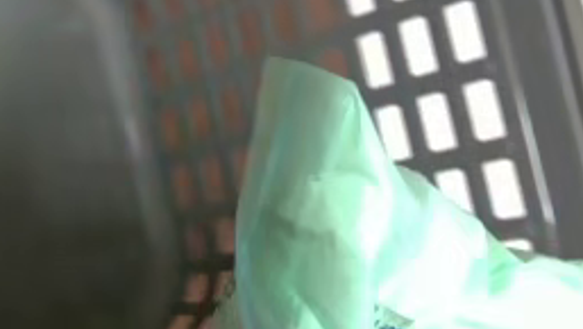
Does the point at (334, 41) lie beyond 700 millimetres of the camera? Write 1 for yes and 0 for no. 0
For this image, determine the depth of the point at (311, 55). A rough figure will do. Use a full sentence. The range from the camera to the point at (311, 55) is 364 millimetres.
Is the point at (193, 257) in excess of 540 millimetres from the lens? Write 1 for yes and 0 for no. 0
Of the point at (457, 105) and the point at (193, 123), which one is farther from the camera? Use a full sentence. As for the point at (193, 123) and the point at (457, 105), the farther away is the point at (193, 123).
Find the distance between the point at (78, 173) and the camera. A rough figure will do. Use a full sentence. Along the camera's viewing axis, the point at (78, 173) is 396 millimetres out.
Taking depth into account, what's the distance between the point at (334, 41) and the point at (19, 296)? A rough figure will do. Use a full sentence. The 3D distance between the point at (334, 41) and the point at (19, 296) comes to 196 millimetres.
